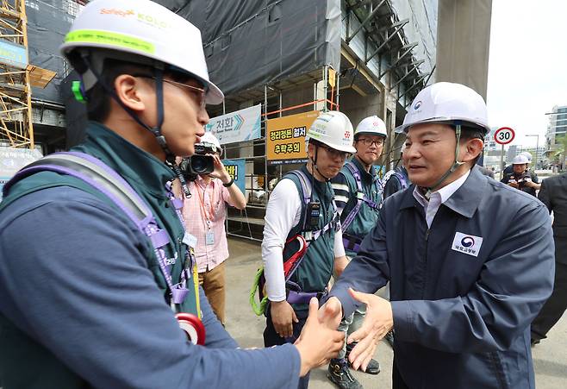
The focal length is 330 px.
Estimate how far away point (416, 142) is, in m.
0.93
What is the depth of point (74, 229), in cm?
51.1
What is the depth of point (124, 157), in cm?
65.3
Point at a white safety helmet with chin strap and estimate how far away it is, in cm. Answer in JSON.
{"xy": [447, 113], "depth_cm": 87.7}
